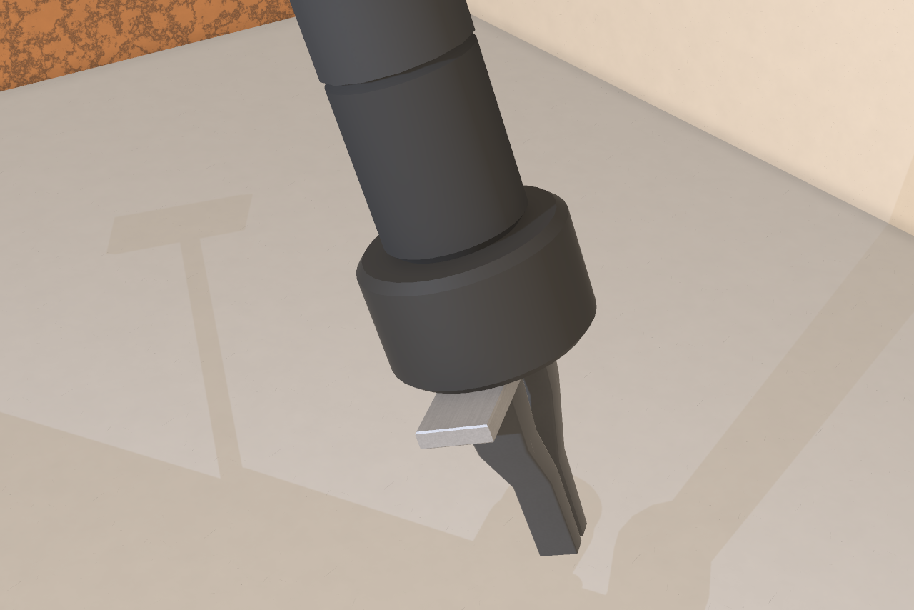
The spot at pixel (618, 186) and the spot at pixel (452, 608) differ in depth, and the closer of them is the spot at pixel (452, 608).
When the spot at pixel (445, 158) and the spot at pixel (200, 273) are compared by camera distance, the farther is the spot at pixel (200, 273).
Seen from the camera, the spot at pixel (450, 198) lies at a depth of 0.36 meters.
Measured from the camera, the farther of the spot at pixel (571, 439) and the spot at pixel (345, 172) is the spot at pixel (345, 172).
As the crow flies, the spot at pixel (445, 158) to the spot at pixel (345, 172) is 3.06 meters.
Measured in 3D, the distance from the spot at pixel (200, 273) to the spot at pixel (571, 439) is 0.98 meters.
